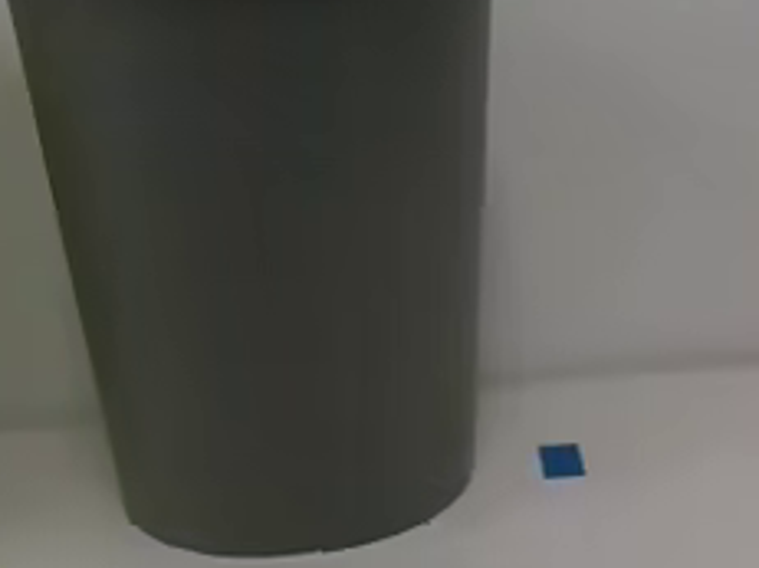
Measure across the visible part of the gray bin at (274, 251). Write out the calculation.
Physical span ≈ 16.3 cm
Opposite edges: (74, 276), (477, 251)
Span in pixels = √((477 − 74)² + (276 − 251)²) = 404 px
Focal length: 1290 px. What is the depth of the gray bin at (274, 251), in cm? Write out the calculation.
Depth = focal length × physical span ÷ span in pixels = 1290 × 16.3 ÷ 404 = 52.0 cm
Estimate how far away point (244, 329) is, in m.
0.484
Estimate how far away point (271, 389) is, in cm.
49.2
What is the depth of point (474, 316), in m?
0.557
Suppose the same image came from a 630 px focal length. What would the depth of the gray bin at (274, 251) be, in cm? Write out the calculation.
Depth = focal length × physical span ÷ span in pixels = 630 × 16.3 ÷ 404 = 25.4 cm
